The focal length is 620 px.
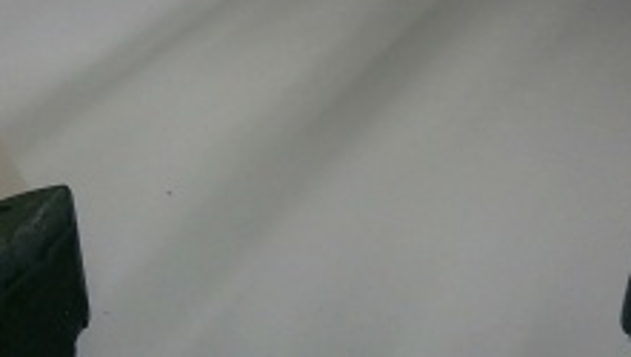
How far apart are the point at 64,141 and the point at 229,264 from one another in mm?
118

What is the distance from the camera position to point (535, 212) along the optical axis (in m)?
0.19

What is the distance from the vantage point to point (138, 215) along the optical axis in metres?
0.22

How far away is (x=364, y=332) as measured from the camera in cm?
16.3

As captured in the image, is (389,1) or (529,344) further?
(389,1)

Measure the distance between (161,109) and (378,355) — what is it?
0.16m

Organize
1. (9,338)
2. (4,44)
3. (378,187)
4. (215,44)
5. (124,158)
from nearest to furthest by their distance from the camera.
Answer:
(9,338) → (378,187) → (124,158) → (215,44) → (4,44)

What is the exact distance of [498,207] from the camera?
0.632ft

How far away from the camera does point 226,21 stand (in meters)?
0.33

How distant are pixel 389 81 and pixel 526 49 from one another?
58 mm

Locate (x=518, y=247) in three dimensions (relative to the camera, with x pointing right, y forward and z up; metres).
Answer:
(0.059, 0.179, -0.020)

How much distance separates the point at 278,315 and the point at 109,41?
8.79 inches

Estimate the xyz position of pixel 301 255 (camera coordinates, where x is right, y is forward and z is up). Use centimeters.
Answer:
(-0.4, 19.0, -2.4)

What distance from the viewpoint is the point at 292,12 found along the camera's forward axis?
327 mm

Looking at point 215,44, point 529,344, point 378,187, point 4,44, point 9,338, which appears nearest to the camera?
point 9,338

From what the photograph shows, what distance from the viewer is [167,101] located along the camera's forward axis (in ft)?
0.91

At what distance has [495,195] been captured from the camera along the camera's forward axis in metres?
0.20

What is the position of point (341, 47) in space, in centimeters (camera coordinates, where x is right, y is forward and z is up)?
(1.2, 29.0, 5.9)

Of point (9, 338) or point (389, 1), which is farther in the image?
point (389, 1)

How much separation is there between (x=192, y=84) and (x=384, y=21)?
0.10 meters

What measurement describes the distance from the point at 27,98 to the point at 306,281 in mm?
195

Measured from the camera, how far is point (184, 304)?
182 mm

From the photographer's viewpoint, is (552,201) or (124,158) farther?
(124,158)
